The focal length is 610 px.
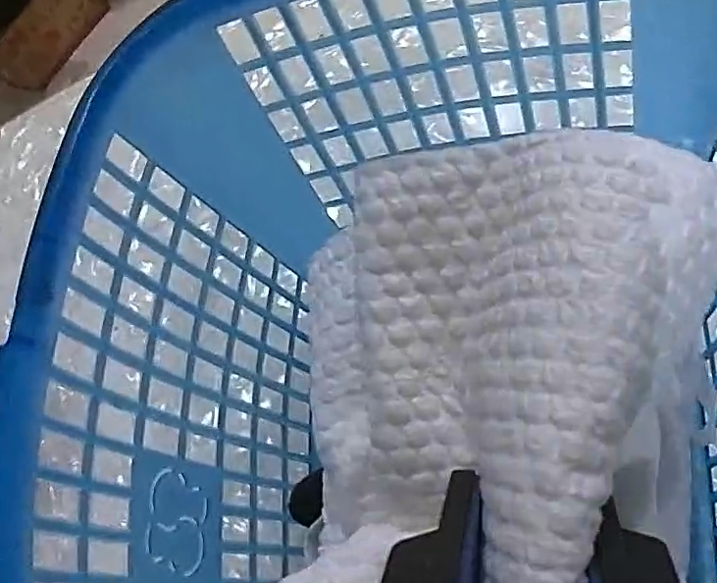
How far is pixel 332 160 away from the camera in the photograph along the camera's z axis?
7.67 inches

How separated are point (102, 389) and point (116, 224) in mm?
41

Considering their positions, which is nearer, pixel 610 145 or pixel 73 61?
pixel 610 145

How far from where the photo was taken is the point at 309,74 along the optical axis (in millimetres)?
166

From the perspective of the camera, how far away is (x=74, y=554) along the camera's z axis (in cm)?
12.0

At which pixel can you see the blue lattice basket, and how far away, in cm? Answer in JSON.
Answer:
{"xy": [31, 354], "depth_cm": 12.1}

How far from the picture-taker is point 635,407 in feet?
0.265

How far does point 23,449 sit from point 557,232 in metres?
0.116

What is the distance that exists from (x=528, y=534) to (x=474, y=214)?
57 millimetres

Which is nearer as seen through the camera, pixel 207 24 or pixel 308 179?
pixel 207 24

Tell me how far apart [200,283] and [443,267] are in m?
0.090

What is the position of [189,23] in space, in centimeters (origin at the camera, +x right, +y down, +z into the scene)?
(-5.0, -7.2, 15.0)

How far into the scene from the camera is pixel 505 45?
14.8 cm

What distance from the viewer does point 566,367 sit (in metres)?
0.083

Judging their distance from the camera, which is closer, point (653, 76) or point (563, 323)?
point (563, 323)

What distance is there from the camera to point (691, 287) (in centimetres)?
8.6

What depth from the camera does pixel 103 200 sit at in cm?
14.4

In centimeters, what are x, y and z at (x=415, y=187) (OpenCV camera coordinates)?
(1.1, -2.0, 11.6)
